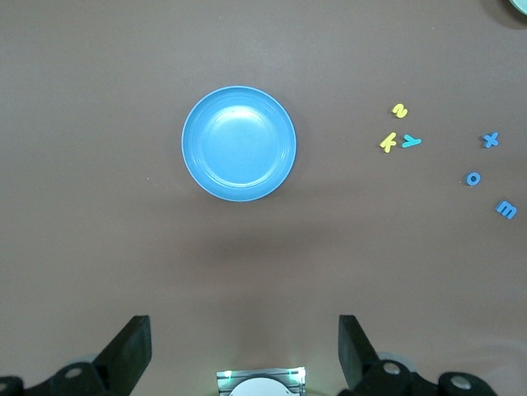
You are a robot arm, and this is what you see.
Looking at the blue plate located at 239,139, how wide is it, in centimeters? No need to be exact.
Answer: Somewhere near 20 centimetres.
